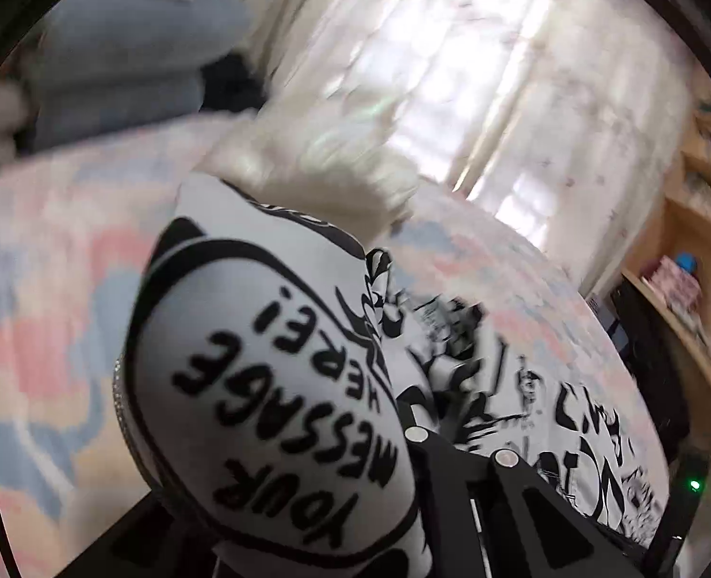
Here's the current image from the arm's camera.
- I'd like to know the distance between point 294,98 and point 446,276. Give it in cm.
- 35.4 cm
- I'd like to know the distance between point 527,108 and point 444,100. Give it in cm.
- 38.5 cm
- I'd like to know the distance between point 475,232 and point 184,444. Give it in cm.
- 79.2 cm
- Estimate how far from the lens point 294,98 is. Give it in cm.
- 36.1 cm
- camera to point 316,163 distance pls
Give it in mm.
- 288 mm
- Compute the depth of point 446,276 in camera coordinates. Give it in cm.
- 43.5 cm
